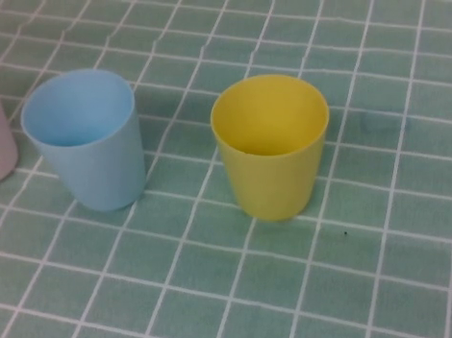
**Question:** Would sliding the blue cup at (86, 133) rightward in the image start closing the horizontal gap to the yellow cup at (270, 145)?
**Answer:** yes

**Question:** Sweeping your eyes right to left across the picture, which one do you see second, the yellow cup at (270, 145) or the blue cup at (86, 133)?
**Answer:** the blue cup

